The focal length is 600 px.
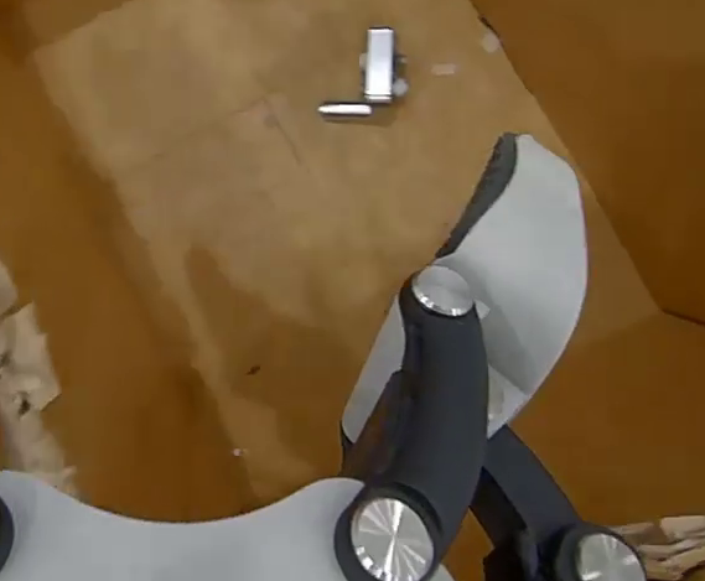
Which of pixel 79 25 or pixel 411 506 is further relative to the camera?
pixel 79 25

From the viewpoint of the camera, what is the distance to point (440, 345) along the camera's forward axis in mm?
81

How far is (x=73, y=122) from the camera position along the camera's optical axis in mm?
285

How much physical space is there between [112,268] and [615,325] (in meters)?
0.24

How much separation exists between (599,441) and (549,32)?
0.517 feet

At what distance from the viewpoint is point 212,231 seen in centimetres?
30.2

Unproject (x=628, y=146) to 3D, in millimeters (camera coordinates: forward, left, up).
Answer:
(253, -107, 56)

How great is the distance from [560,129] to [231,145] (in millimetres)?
159

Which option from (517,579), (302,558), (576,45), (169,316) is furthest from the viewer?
(169,316)

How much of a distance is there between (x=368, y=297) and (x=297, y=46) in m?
0.13

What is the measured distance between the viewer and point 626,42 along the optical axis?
0.21 meters

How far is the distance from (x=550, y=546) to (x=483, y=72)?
25.2 centimetres

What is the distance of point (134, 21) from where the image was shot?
0.912 feet

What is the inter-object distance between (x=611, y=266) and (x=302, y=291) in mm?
146

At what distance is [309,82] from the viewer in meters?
0.29

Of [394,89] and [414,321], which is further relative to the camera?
[394,89]

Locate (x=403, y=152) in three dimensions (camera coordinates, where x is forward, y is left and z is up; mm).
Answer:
(301, -24, 66)

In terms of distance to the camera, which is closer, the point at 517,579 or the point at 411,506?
the point at 411,506

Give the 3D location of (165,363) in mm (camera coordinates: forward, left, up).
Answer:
(293, 92, -37)

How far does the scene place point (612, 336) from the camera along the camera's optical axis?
32.0 centimetres

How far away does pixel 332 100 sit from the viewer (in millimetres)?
295

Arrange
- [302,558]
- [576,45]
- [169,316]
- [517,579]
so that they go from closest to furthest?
[302,558]
[517,579]
[576,45]
[169,316]

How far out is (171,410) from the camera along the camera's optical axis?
10.97 inches
